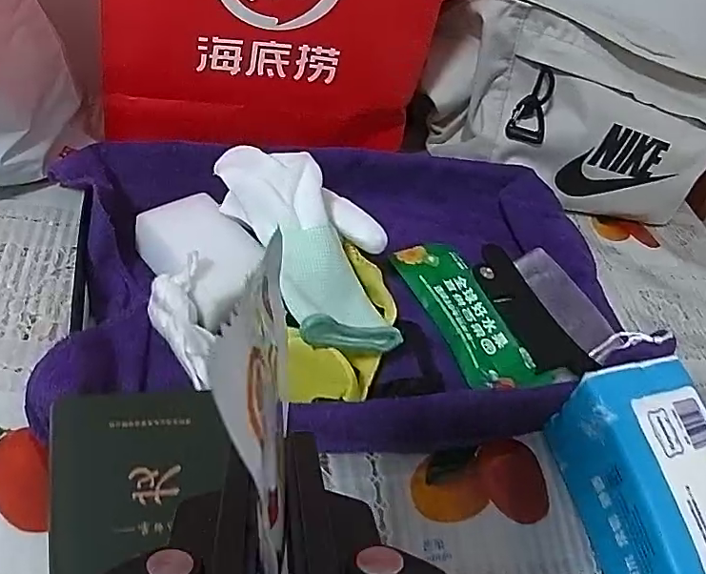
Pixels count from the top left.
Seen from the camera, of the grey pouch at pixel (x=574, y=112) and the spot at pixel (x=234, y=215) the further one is the grey pouch at pixel (x=574, y=112).
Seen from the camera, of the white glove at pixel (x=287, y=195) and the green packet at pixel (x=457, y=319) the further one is the green packet.
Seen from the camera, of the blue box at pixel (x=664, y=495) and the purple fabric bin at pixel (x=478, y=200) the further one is the purple fabric bin.
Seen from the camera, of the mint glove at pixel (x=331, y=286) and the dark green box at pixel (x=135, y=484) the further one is the mint glove.
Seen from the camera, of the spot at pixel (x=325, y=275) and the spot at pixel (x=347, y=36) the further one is the spot at pixel (x=347, y=36).
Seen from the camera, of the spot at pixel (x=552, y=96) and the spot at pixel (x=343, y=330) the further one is the spot at pixel (x=552, y=96).
